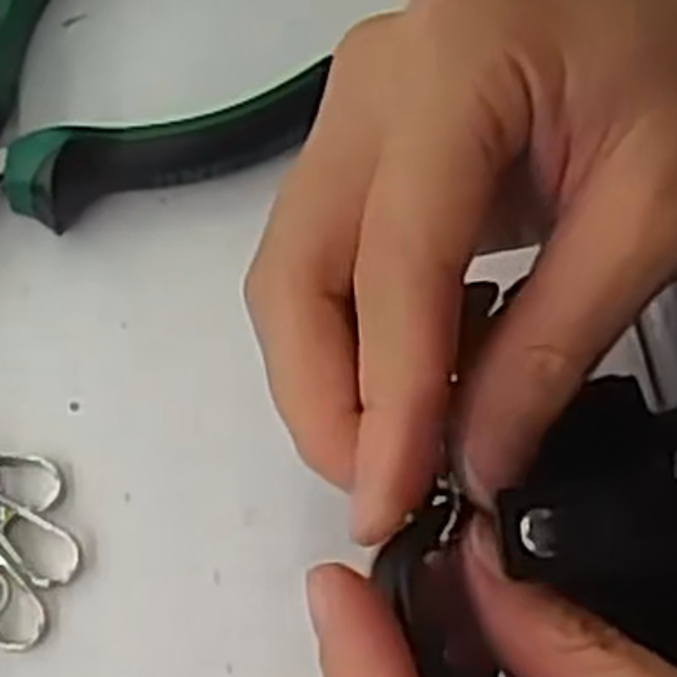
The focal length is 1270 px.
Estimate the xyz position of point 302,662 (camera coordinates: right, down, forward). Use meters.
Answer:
(-0.008, 0.071, 0.275)

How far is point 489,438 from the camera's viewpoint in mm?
209

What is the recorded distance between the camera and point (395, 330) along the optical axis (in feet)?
0.664

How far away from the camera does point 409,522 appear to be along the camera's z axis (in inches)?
7.97

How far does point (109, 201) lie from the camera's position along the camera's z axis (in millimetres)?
316

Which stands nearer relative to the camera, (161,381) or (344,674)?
(344,674)

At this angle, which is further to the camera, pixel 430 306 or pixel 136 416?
pixel 136 416

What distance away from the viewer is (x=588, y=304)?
0.693ft

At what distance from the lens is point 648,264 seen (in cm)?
21.3

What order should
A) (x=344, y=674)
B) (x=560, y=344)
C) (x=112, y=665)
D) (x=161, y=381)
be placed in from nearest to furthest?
(x=344, y=674) → (x=560, y=344) → (x=112, y=665) → (x=161, y=381)

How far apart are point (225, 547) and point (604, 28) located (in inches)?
5.47

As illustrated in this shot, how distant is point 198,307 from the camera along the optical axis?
30.8 cm

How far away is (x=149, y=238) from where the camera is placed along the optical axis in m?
0.315

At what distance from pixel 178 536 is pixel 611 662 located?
0.119 metres

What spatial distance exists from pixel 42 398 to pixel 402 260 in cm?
12.8

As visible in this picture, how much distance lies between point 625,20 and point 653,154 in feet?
0.076

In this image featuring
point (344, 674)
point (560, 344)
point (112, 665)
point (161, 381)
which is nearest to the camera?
point (344, 674)

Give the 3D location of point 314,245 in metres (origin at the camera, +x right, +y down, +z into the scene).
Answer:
(-0.004, -0.016, 0.217)

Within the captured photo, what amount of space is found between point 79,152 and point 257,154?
44 millimetres

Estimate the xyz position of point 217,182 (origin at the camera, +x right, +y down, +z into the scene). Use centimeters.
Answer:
(-3.0, -3.9, 31.9)

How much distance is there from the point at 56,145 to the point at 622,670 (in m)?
0.184

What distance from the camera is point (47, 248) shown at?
314 mm
